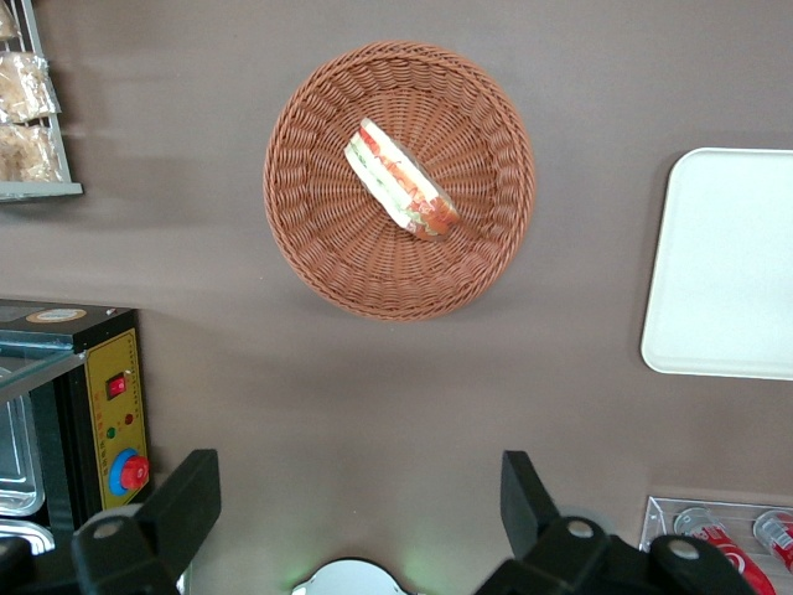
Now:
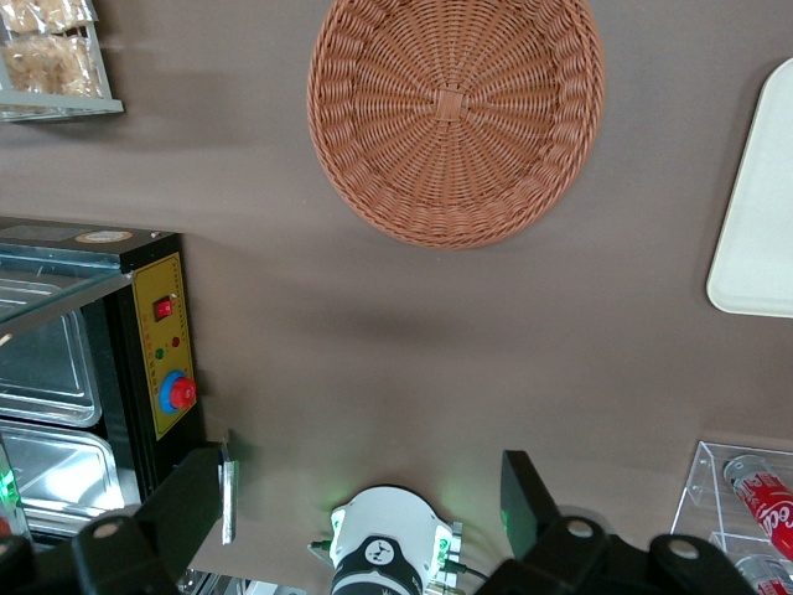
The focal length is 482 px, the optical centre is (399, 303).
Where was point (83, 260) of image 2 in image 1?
[34, 341]
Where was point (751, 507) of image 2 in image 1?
hidden
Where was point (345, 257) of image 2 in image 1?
[302, 329]
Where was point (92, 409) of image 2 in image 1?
[33, 496]
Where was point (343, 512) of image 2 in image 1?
[304, 590]
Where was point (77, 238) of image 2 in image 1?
[28, 318]
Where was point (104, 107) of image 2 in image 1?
[63, 190]
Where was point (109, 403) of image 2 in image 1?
[53, 488]
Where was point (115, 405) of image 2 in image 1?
[60, 490]
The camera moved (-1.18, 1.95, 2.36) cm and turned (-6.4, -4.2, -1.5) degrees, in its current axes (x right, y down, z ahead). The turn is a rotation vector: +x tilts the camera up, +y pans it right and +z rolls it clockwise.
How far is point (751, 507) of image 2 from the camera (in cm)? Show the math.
Same point in image 1: hidden, so can't triangulate
Depth: about 56.2 cm
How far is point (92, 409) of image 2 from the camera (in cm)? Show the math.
Same point in image 1: (33, 496)
Lens distortion: small
Without the rotation = (33, 496) rotated by (6.4, 4.2, 1.5) degrees = (93, 420)
Parallax in y = 420 - 409 = 11 px
Pixels from centre = 420 - 303 = 117 px
Depth = (focal length * move down - pixels from centre * move ahead) / parallax = (482 * 1.95 - 117 * 2.36) / 11 = (939.9 - 276.12) / 11 = 663.78 / 11 = 60.3 cm
